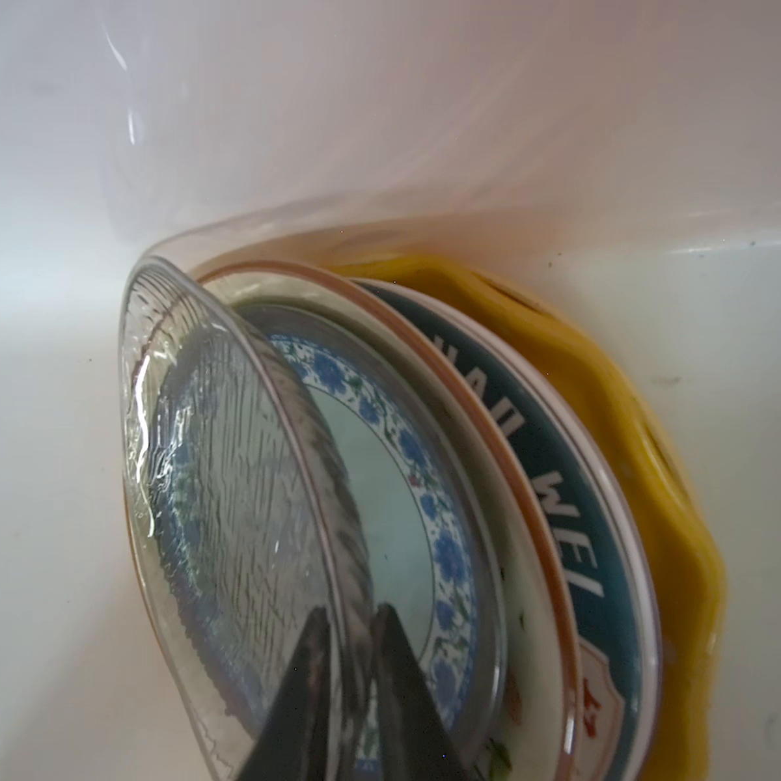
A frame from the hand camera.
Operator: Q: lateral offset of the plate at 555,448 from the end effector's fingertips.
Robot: Right: 48 mm.
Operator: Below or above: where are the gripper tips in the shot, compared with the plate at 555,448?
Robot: Below.
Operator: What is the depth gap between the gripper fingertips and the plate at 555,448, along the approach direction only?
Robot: Roughly 22 mm.
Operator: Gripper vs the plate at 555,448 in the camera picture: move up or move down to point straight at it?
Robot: Up.
